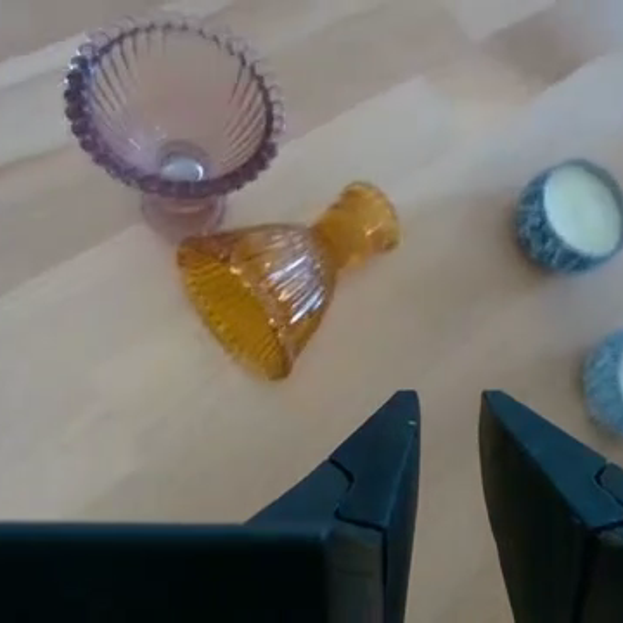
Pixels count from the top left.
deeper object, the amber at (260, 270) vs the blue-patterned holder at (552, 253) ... the blue-patterned holder
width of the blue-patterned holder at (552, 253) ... 6.9 centimeters
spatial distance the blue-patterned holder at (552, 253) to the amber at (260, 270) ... 16.6 centimeters
